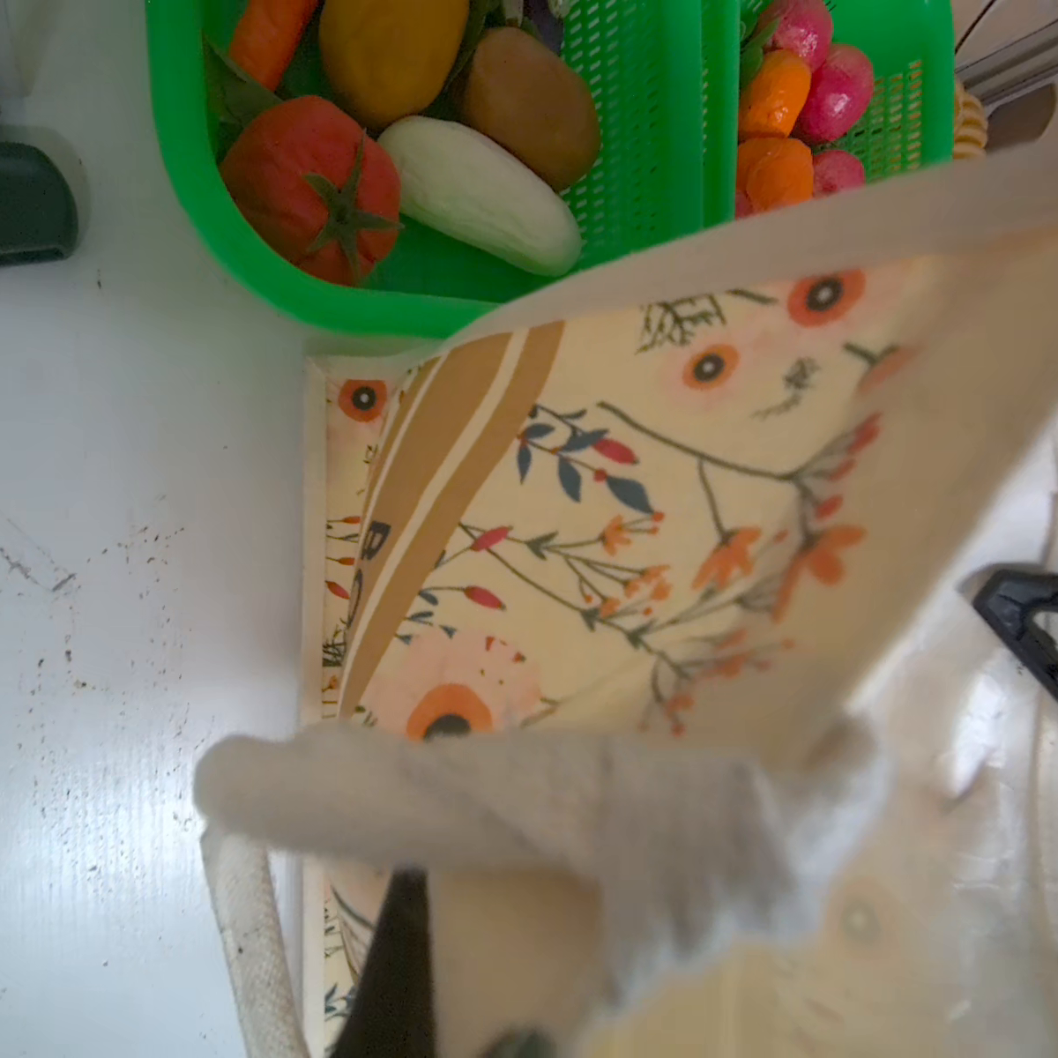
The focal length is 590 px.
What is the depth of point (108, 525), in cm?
27.1
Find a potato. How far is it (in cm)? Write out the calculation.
Location: (523, 97)
Edges: (471, 59), (598, 153)
Size in the image = √((598 − 471)² + (153 − 59)²) = 158 px
True size ≈ 8.3 cm
Depth = focal length × true size ÷ size in the image = 590 × 8.3 ÷ 158 = 31.0 cm
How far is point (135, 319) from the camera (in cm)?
27.2
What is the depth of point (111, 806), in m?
0.276
